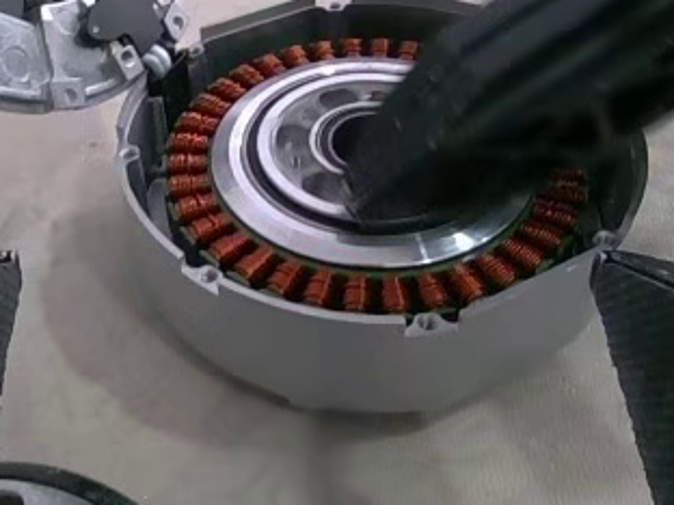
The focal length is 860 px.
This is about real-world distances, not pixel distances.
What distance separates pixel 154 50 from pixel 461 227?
0.222ft

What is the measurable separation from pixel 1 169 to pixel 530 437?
128 mm

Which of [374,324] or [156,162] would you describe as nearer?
[374,324]

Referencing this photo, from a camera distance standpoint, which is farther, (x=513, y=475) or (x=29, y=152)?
(x=29, y=152)

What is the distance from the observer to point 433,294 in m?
0.139

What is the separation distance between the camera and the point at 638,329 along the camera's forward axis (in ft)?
0.316

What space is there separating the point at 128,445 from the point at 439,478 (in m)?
0.052

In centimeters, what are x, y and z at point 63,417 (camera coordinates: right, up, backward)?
(-4.8, -2.9, -14.9)

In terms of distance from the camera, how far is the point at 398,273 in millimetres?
142

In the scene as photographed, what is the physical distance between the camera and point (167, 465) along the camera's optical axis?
144 mm

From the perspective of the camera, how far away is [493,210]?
0.149m

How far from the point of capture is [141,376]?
15.5 centimetres

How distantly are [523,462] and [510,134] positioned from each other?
0.180 feet

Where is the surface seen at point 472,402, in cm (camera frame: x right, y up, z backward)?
(2.3, -2.6, -15.5)

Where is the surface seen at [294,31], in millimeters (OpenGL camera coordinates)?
(-9, 48, -186)

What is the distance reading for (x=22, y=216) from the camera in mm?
182

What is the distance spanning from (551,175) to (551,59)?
26 millimetres

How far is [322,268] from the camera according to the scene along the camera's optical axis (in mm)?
143

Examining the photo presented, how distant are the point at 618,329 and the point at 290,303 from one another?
4.9cm

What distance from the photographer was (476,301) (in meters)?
0.136

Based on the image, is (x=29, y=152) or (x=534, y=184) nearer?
(x=534, y=184)
